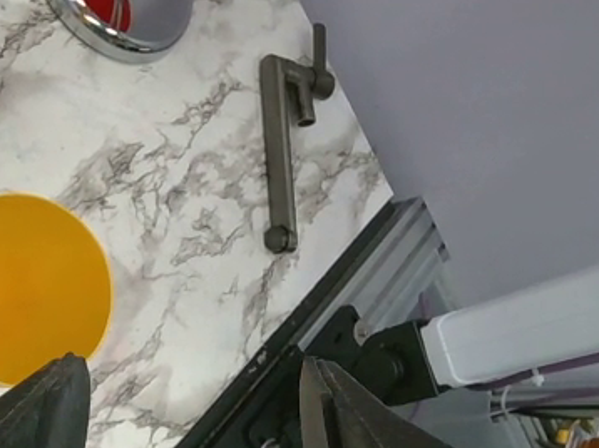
Query: Determine whether the spot at (594, 9) or the spot at (432, 66) is closer to the camera.
Result: spot at (594, 9)
Query: Find the distance between the spot at (281, 443) and the camera. Give it in centimetres.
Result: 57.4
Query: I'd like to know which is nearer the camera: the spot at (159, 298) or the spot at (246, 151).
Result: spot at (159, 298)
Query: What is the true 3D distance from the spot at (96, 385) to the spot at (594, 9)? Give it in centimetres.
Result: 54.0
Query: what is distance of the spot at (96, 385) to the camera
Give it in centimetres.
Result: 45.6
Query: what is distance of the spot at (119, 341) to the camera
Give it in centimetres.
Result: 47.9
